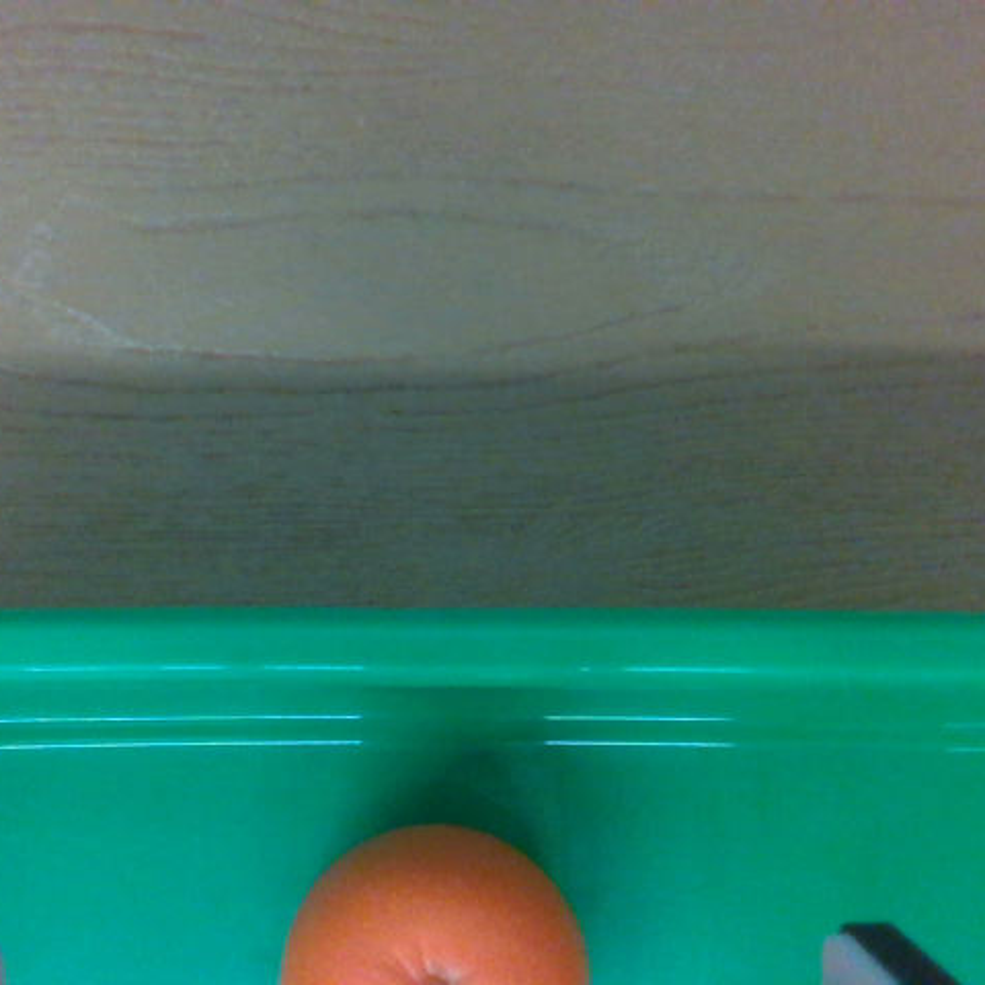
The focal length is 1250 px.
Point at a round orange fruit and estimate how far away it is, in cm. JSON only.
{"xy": [436, 908], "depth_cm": 27.4}
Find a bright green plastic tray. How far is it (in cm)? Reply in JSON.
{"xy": [413, 649], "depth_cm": 21.6}
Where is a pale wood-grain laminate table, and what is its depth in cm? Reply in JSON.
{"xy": [413, 267], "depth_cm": 35.4}
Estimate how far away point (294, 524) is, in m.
0.350
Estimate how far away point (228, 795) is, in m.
0.339
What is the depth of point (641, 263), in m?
0.354
